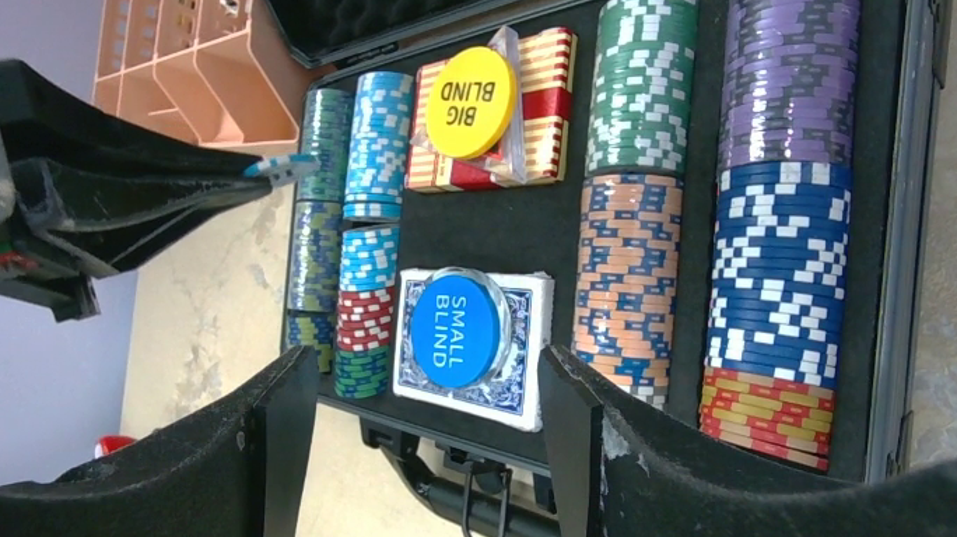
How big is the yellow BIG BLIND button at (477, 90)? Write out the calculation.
Physical span: about 4.8 cm
Edges: (446, 153), (496, 53)
Apparent span = sqrt((496 - 446)^2 + (153 - 53)^2) = 112 px
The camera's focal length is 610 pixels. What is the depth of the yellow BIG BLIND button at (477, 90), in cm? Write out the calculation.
Depth = focal length * physical span / apparent span = 610 * 4.8 / 112 = 26.1 cm
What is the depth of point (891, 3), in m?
0.18
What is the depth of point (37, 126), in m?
0.19
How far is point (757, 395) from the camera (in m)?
0.19
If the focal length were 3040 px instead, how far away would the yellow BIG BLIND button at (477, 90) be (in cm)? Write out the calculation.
Depth = focal length * physical span / apparent span = 3040 * 4.8 / 112 = 130.3 cm
